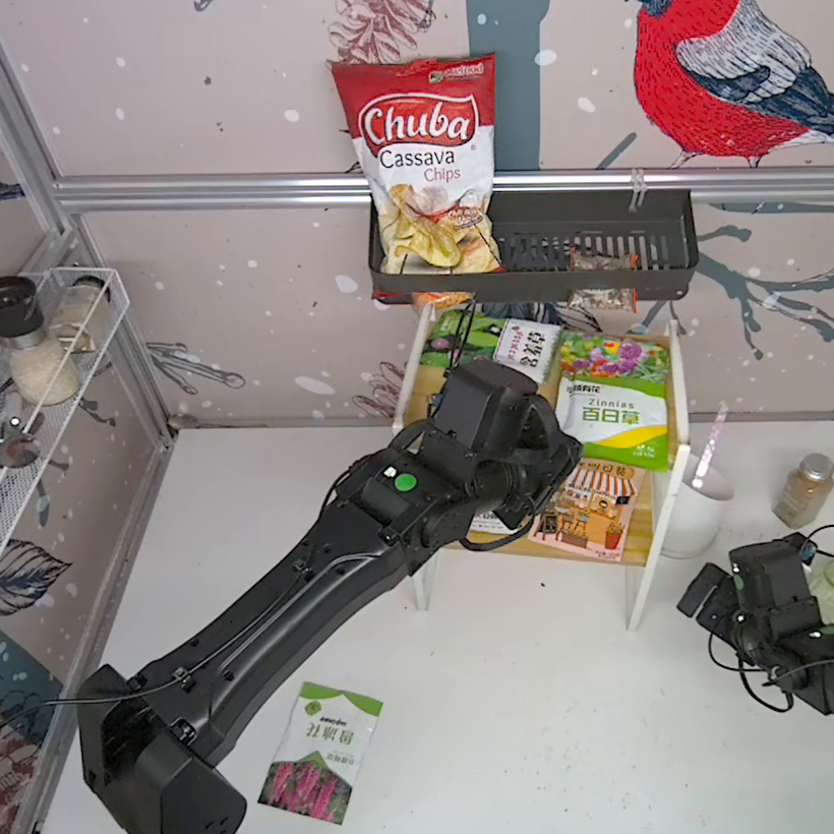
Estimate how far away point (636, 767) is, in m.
0.872
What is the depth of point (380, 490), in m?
0.529
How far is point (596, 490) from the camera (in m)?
0.929
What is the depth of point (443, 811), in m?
0.841
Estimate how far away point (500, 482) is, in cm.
60.2
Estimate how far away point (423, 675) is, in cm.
95.1
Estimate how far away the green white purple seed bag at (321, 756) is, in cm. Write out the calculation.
Endpoints: (302, 817), (340, 694)
Actual span: about 14.5 cm
Apparent span = sqrt((340 - 302)^2 + (817 - 694)^2) = 129 px
Focal length: about 740 px
Distance = focal length * actual span / apparent span = 740 * 14.5 / 129 = 83.2 cm
